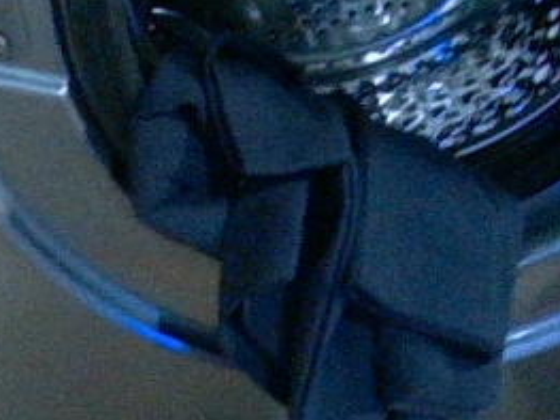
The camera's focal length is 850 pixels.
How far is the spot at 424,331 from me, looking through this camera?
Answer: Around 42.2 cm.
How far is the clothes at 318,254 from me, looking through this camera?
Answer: Around 41.9 cm.
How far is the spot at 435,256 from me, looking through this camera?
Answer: Around 44.0 cm.
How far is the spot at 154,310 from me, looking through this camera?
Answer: Around 52.0 cm.
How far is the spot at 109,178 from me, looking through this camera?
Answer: Around 47.2 cm.
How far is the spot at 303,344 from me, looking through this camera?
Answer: Around 41.5 cm.
